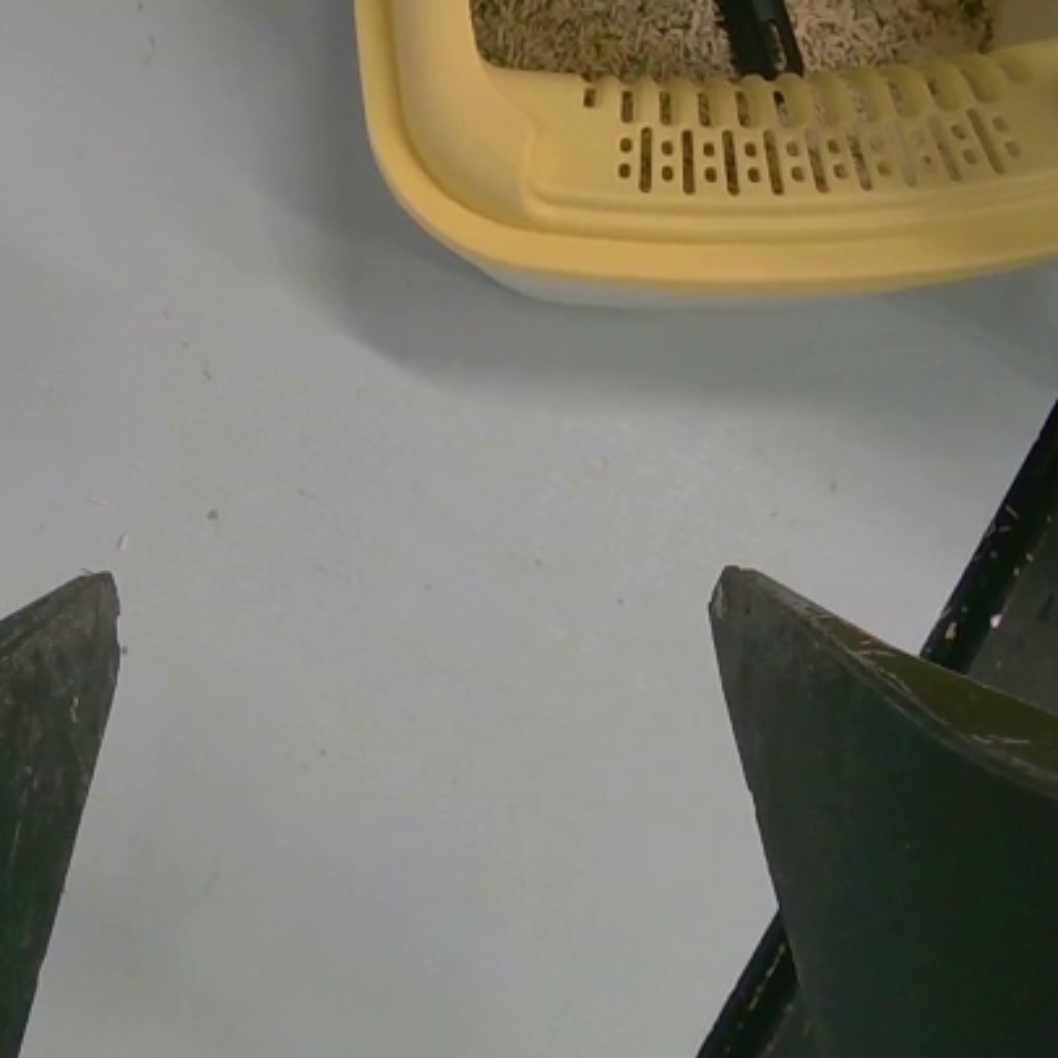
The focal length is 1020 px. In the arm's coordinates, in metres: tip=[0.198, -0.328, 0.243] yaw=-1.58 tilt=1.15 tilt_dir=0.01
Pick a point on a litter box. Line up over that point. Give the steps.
Litter box: at (1020, 152)
Going straight down, the gripper lands at: (460, 681)
Error right in the image ≈ 0.173 m
Error up in the image ≈ 0.146 m
Image right, in the arm's axes = (cos(yaw), sin(yaw)) = (cos(-1.58), sin(-1.58)) = (-0.009, -1.000)
Image up, in the arm's axes = (-sin(yaw), cos(yaw)) = (1.000, -0.009)
Move = error right × image right + error up × image up = 0.173 × (-0.009, -1.000) + 0.146 × (1.000, -0.009) = (0.144, -0.174) m
Goal = tip + move = (0.198, -0.328) + (0.144, -0.174) = (0.342, -0.502) m
Distance to move = √(0.144² + (-0.174)²) = 0.226 m
Lined up to begin with (within 0.02 m)? 0.226 ≥ 0.02, so no
